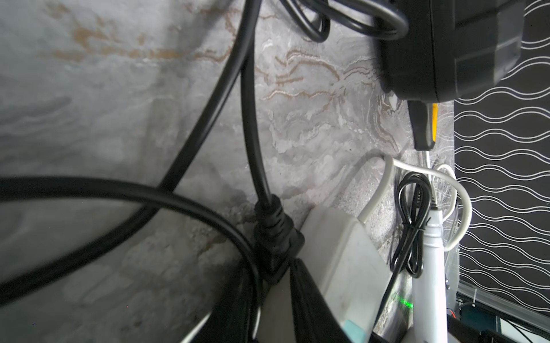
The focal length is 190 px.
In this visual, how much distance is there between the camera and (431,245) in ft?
0.748

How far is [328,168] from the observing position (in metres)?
0.120

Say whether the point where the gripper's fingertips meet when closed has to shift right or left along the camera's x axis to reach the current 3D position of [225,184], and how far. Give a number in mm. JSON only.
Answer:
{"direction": "left", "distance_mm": 18}

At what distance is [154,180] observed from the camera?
6.3cm

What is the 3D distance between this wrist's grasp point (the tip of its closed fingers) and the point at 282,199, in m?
0.033

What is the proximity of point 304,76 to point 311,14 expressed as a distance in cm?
2.8

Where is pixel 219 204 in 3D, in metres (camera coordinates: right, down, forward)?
(-0.021, 0.016, 0.077)

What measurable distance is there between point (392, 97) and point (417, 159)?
0.105m

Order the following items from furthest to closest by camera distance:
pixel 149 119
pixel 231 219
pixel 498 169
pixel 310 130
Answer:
1. pixel 498 169
2. pixel 310 130
3. pixel 231 219
4. pixel 149 119

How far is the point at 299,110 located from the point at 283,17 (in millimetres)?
39

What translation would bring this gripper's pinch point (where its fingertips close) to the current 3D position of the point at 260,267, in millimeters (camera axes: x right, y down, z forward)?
(-5, -7, -12)

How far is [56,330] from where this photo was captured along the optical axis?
0.170 feet

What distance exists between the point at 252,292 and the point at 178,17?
0.102m

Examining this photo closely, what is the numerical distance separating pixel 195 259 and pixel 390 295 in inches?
9.59

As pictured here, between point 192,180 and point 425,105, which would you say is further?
point 425,105

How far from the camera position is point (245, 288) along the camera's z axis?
0.256ft

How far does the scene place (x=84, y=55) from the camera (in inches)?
1.97

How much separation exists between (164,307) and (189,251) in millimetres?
19

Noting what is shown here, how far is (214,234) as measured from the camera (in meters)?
0.077

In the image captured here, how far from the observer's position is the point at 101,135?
0.054 metres

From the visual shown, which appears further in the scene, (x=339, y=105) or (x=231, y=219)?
(x=339, y=105)

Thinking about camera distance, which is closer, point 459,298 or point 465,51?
point 465,51

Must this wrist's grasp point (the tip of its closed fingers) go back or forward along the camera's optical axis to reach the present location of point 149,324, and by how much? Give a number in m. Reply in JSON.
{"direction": "back", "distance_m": 0.030}

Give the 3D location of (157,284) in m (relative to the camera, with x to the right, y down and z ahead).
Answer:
(-0.039, 0.040, 0.066)

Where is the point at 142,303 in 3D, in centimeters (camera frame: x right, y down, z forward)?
(-4.3, 4.4, 6.4)

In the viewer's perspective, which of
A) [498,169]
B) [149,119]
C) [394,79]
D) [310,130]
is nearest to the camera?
[149,119]

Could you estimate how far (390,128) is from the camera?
17.3cm
